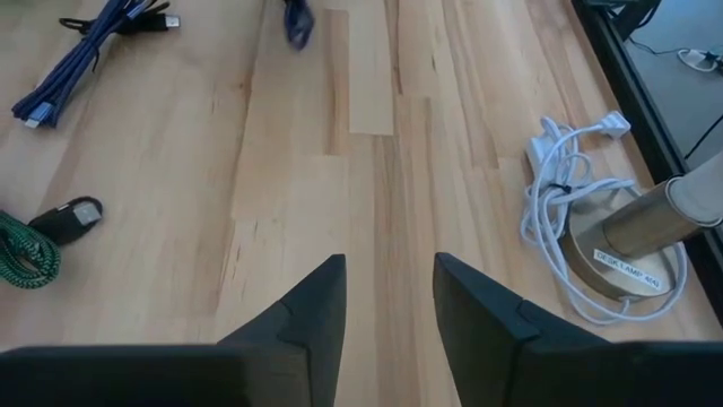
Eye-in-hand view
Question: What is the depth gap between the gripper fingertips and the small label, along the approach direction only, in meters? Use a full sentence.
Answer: The forward distance from the fingertips along the gripper's axis to the small label is 0.155 m.

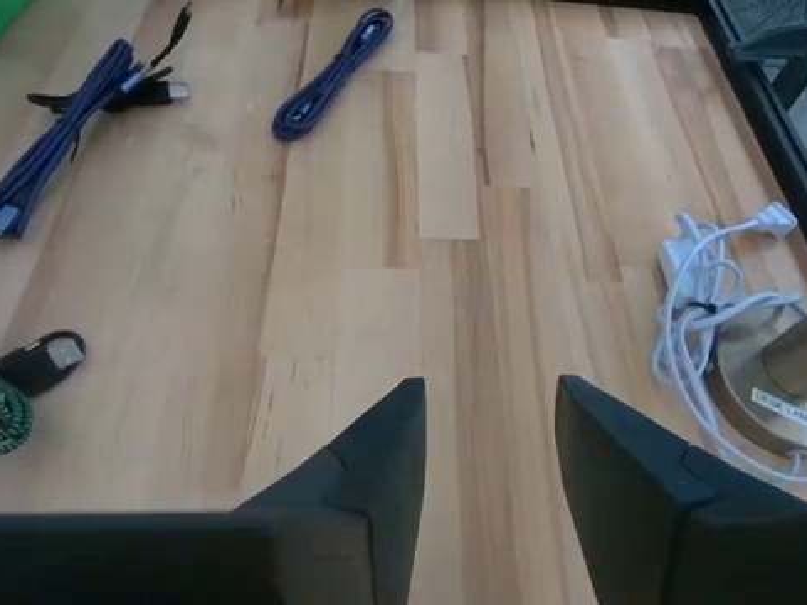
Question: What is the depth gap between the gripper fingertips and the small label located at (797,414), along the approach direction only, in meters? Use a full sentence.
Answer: The forward distance from the fingertips along the gripper's axis to the small label located at (797,414) is 0.174 m.

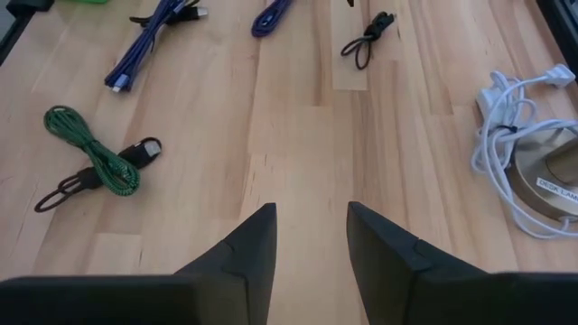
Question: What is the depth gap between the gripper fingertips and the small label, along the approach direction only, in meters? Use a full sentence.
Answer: The forward distance from the fingertips along the gripper's axis to the small label is 0.156 m.

